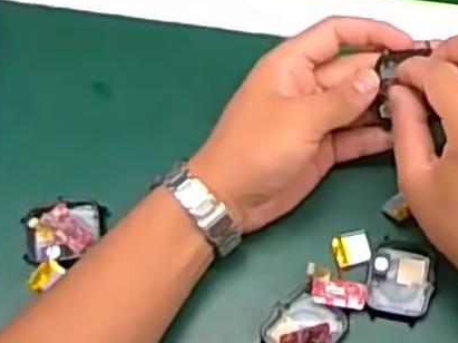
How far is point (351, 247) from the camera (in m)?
0.489
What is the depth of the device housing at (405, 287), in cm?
48.4
